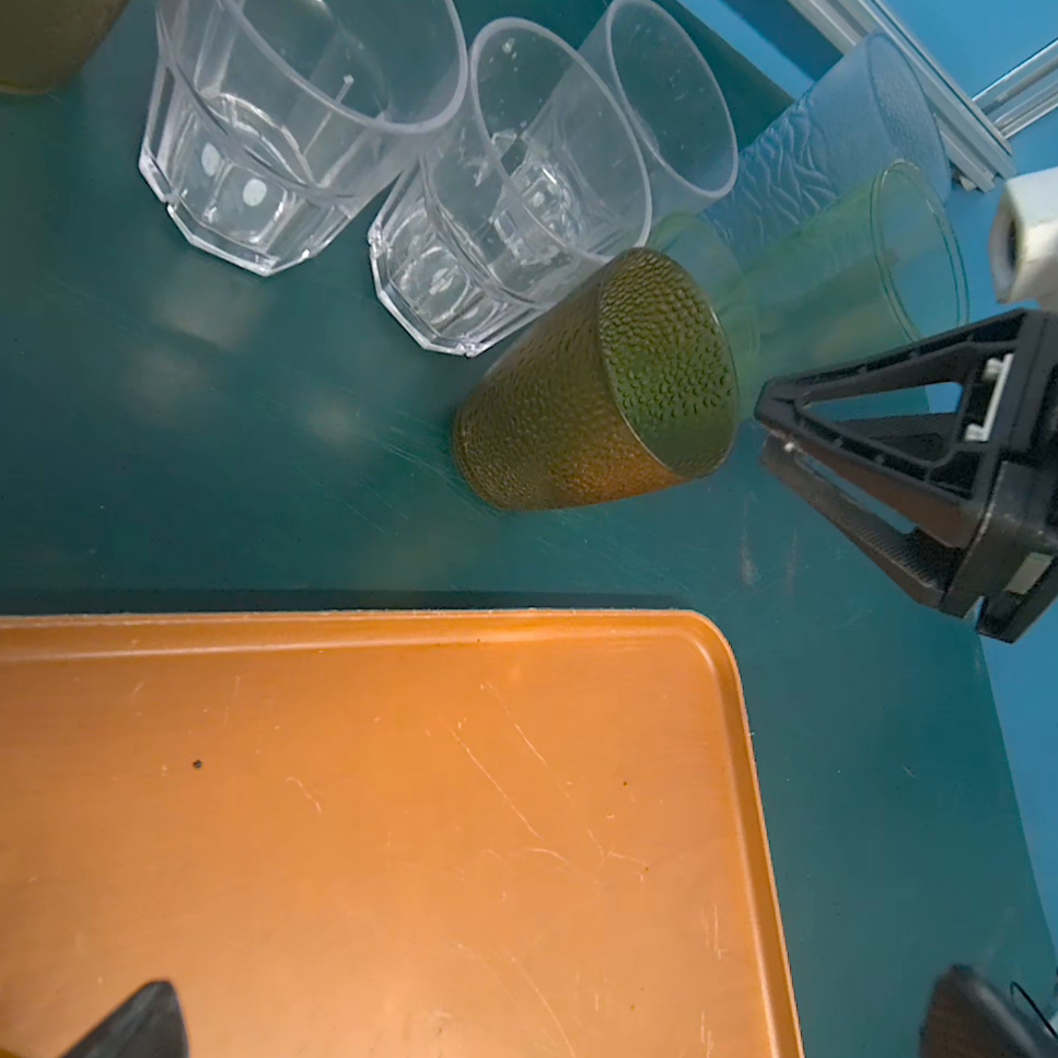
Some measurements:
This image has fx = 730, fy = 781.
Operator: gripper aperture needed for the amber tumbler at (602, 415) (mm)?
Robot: Looks like 69 mm.
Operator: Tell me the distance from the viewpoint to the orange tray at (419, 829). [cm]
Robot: Roughly 25.6 cm from the viewpoint.
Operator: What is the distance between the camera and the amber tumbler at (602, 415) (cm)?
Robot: Somewhere near 23.7 cm.
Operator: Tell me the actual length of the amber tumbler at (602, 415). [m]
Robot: It's about 0.109 m long.
